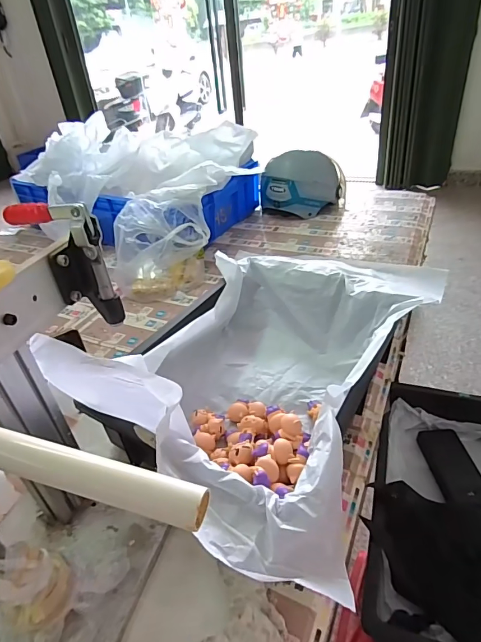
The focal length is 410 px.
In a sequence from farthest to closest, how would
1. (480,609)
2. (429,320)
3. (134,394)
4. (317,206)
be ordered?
(429,320)
(317,206)
(480,609)
(134,394)

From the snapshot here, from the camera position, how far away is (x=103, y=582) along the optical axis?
1.376 ft

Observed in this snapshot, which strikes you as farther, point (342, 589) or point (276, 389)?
point (276, 389)

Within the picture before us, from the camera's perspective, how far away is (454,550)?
0.60 m

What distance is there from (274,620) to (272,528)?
0.10m

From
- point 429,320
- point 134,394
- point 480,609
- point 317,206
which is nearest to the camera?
point 134,394

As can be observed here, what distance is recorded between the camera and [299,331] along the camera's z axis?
713mm

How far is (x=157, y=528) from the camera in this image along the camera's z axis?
1.532 feet

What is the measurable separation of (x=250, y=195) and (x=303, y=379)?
2.385 feet

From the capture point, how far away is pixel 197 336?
63.1 centimetres

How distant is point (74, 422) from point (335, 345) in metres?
0.43

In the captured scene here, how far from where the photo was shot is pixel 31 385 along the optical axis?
0.41 m

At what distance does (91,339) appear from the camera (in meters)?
0.78

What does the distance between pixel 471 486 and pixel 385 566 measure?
22.2cm

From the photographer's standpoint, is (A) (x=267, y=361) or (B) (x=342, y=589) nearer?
(B) (x=342, y=589)

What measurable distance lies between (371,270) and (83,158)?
31.98 inches

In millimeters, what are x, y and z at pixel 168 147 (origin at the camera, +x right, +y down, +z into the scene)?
(-203, -489, 1150)

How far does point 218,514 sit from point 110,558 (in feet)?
0.48

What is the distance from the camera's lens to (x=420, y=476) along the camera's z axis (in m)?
0.73

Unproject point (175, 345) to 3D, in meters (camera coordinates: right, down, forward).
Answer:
(-0.094, 0.036, 0.588)

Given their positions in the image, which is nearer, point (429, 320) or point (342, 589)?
point (342, 589)

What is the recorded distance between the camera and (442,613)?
55.4cm

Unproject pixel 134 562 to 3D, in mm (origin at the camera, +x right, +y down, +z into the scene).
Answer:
(-113, 258, 435)
